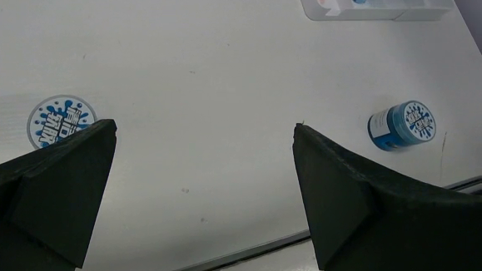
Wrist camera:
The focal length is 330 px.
Between the metal strip near <218, 263> and the small blue-capped bottle near <407, 125>, the distance is thirteen inches.
